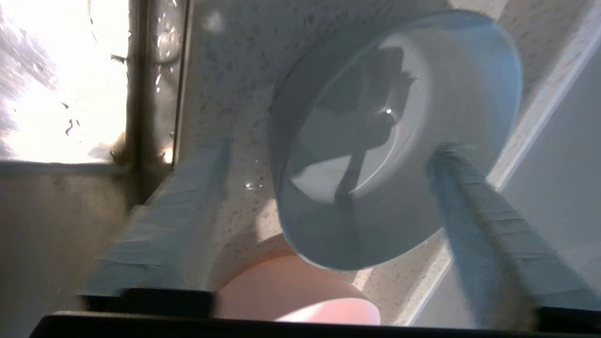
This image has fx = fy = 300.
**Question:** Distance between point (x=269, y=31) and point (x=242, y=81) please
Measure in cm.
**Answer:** 2.3 cm.

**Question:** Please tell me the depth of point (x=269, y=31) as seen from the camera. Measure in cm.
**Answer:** 12.0 cm.

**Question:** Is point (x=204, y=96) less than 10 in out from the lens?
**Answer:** Yes.

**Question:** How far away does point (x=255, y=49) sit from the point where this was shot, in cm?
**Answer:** 12.2 cm.

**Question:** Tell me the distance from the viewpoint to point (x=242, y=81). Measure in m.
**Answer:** 0.127 m.

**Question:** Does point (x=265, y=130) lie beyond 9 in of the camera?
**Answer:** No.

